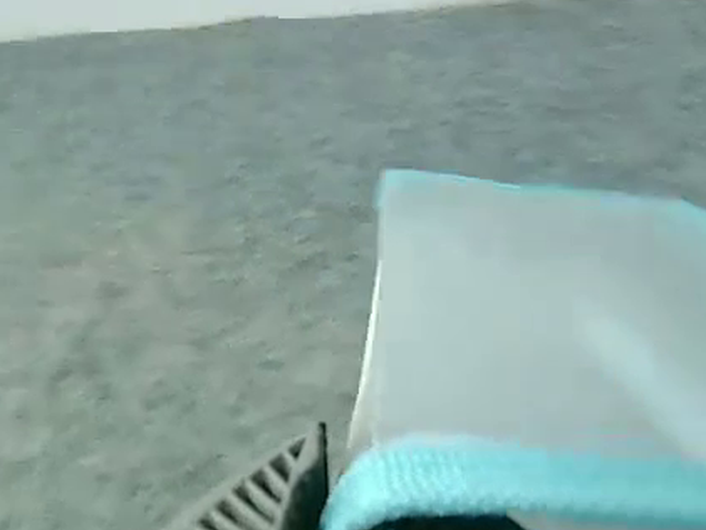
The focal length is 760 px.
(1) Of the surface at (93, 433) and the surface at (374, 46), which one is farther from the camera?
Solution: Of the pair the surface at (374, 46) and the surface at (93, 433), the one farther out is the surface at (374, 46).
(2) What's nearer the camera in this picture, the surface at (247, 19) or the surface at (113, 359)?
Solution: Weighing the surface at (247, 19) against the surface at (113, 359) for camera distance, the nearer is the surface at (113, 359).
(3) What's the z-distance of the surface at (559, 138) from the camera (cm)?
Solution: Looking through the camera, the surface at (559, 138) is about 34cm away.
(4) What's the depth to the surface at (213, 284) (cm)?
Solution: The surface at (213, 284) lies at roughly 30cm from the camera.
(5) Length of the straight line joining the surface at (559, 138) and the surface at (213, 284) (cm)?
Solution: The straight-line distance between the surface at (559, 138) and the surface at (213, 284) is 17cm.
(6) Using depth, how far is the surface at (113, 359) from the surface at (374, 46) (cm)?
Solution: The real-world distance between the surface at (113, 359) and the surface at (374, 46) is approximately 23cm.
